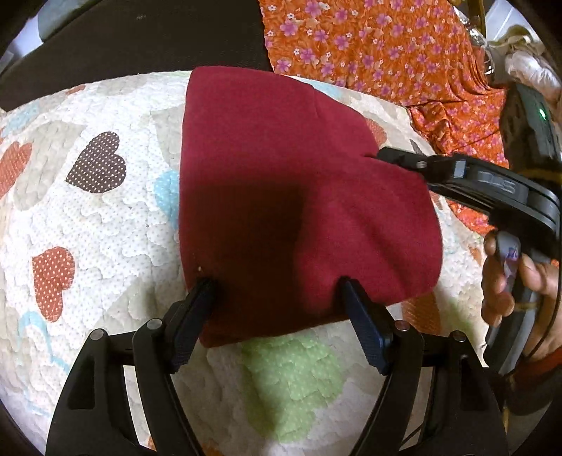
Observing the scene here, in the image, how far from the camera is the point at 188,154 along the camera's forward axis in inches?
5.81

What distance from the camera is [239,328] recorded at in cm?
11.9

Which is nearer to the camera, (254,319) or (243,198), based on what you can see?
(254,319)

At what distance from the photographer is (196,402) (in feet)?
0.355

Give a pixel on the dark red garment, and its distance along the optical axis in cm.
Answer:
(281,196), 14.5 cm

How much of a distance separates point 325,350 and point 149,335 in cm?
13.8

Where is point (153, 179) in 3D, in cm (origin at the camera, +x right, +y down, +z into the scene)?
(-11.5, -4.7, 17.2)

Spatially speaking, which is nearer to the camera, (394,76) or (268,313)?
(268,313)

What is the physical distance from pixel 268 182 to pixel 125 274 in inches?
5.06

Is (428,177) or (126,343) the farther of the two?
(428,177)

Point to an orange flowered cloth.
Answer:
(368,45)

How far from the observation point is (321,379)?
0.141 metres

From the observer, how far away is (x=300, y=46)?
29.7 centimetres

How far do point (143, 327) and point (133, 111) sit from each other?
25.9 centimetres

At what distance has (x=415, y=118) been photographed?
466mm

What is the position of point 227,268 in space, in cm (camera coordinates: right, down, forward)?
(-3.0, 2.3, 12.5)

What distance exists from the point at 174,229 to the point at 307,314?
120 millimetres

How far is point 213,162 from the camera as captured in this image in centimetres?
14.6

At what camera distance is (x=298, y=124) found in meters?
0.173

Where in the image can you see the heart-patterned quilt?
[87,210]
